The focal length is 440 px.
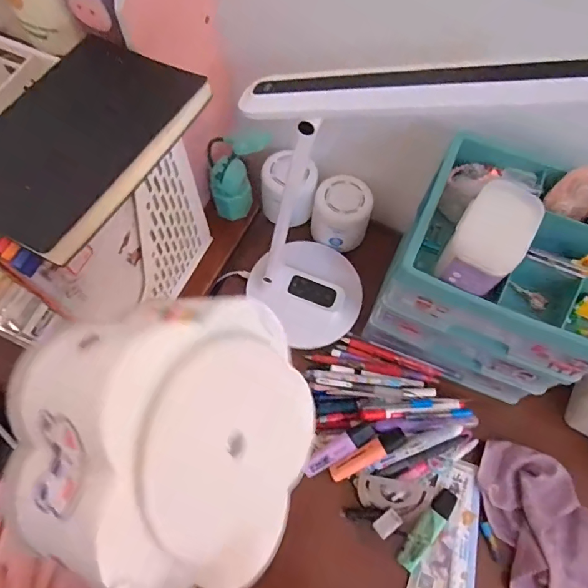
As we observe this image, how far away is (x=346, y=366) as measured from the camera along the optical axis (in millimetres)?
596

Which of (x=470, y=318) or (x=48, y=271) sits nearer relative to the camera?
(x=48, y=271)

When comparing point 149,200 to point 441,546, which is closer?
point 149,200

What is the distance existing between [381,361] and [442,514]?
0.664ft

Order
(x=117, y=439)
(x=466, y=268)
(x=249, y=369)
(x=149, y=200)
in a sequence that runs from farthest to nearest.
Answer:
1. (x=149, y=200)
2. (x=466, y=268)
3. (x=249, y=369)
4. (x=117, y=439)

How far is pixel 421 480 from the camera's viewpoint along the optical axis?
564 mm

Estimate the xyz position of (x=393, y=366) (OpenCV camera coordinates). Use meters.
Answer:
(0.135, 0.098, 0.592)

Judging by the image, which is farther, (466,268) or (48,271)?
(466,268)

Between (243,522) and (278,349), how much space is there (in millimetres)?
93

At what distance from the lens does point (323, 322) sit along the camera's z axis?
24.43 inches

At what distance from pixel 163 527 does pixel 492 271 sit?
33.3 centimetres

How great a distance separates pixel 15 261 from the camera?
1.133ft

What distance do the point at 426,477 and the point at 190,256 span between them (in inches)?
17.34

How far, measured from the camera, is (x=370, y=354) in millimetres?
610

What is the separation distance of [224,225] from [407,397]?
0.377m

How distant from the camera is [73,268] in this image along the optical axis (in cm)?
40.3

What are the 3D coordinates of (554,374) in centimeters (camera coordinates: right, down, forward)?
(29.1, 9.0, 48.9)

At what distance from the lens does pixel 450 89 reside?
0.279 metres

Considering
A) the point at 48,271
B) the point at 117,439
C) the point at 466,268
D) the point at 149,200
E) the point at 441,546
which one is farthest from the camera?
the point at 441,546

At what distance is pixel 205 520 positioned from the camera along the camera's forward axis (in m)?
0.209

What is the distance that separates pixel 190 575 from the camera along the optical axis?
0.201 meters

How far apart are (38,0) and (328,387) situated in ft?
1.767

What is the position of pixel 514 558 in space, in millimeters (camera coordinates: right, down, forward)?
(268, 322, 534)
